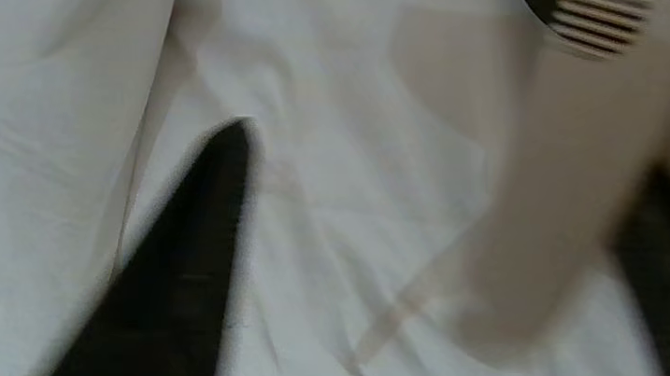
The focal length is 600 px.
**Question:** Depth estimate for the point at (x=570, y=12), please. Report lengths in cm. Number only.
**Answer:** 11

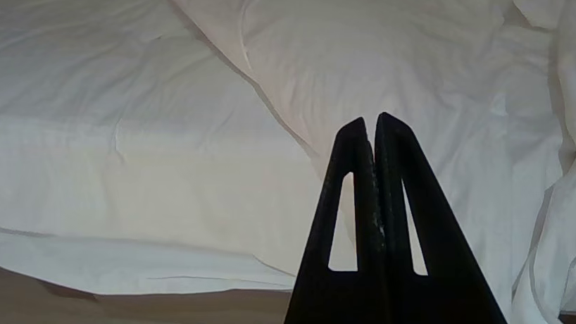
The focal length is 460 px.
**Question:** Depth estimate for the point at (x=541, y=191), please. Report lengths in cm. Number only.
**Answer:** 36

